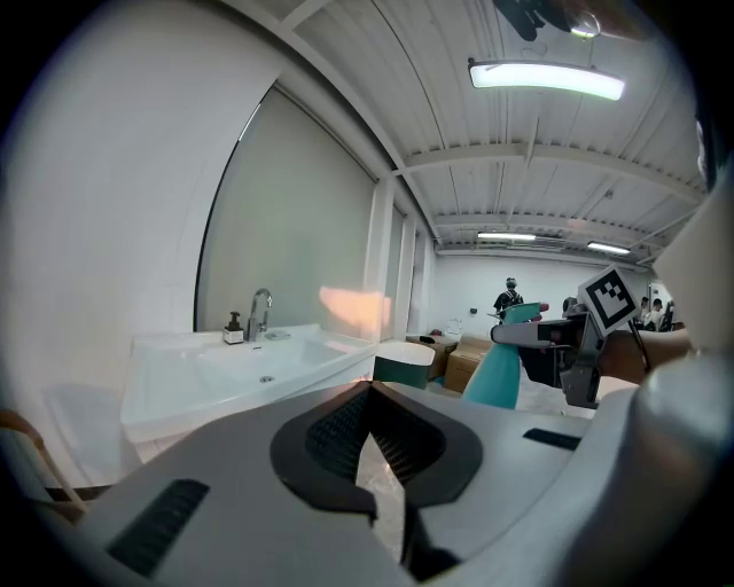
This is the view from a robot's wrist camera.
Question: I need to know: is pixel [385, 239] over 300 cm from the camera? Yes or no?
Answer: no

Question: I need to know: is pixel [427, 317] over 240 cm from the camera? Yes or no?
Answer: yes

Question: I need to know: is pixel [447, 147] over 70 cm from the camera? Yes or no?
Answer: yes

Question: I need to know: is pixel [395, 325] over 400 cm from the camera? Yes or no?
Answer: no

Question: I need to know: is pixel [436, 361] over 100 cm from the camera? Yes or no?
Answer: yes

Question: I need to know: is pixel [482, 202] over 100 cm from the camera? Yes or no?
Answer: yes

